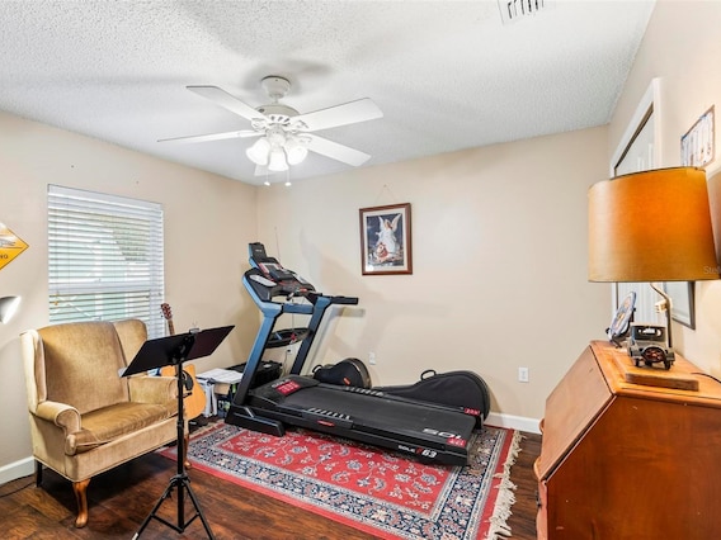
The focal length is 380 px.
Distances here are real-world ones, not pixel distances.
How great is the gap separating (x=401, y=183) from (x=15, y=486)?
379 centimetres

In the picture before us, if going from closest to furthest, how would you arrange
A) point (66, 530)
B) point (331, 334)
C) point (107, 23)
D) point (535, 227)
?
1. point (107, 23)
2. point (66, 530)
3. point (535, 227)
4. point (331, 334)

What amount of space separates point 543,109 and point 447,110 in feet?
2.18

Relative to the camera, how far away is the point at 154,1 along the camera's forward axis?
1.50m

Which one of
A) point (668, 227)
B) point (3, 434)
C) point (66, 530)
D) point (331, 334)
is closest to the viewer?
point (668, 227)

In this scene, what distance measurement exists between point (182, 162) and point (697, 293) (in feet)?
12.8

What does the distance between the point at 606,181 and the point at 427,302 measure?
2660 mm

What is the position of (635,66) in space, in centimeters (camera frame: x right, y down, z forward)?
(146, -109, 208)

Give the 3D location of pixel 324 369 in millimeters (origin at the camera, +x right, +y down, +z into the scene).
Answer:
(-380, 1029, 3873)

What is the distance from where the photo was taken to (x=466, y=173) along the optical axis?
11.5 ft

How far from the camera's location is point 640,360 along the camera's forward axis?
1.16 m

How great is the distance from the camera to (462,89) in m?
2.37

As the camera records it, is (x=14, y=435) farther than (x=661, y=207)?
Yes

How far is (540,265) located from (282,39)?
8.52 ft

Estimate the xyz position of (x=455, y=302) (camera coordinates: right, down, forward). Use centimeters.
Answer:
(87, 30, 356)

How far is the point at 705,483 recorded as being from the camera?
2.97 ft

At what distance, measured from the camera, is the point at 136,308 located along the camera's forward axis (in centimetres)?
330

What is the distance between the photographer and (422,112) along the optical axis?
2680 mm

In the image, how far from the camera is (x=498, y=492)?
2327 millimetres

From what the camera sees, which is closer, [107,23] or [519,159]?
[107,23]

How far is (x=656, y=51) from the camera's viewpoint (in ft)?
5.51

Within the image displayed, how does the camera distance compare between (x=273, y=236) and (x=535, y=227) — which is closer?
(x=535, y=227)

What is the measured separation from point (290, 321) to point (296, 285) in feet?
3.86
